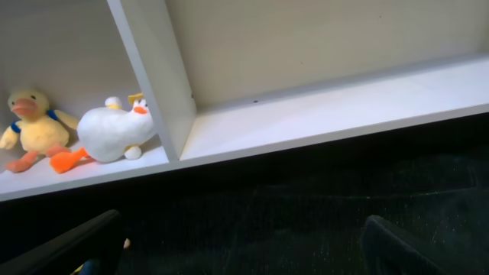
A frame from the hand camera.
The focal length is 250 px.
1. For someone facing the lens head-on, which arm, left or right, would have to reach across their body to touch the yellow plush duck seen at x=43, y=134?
left
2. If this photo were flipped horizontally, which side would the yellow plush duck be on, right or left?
right
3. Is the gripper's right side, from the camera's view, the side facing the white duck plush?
no
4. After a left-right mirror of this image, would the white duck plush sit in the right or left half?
right
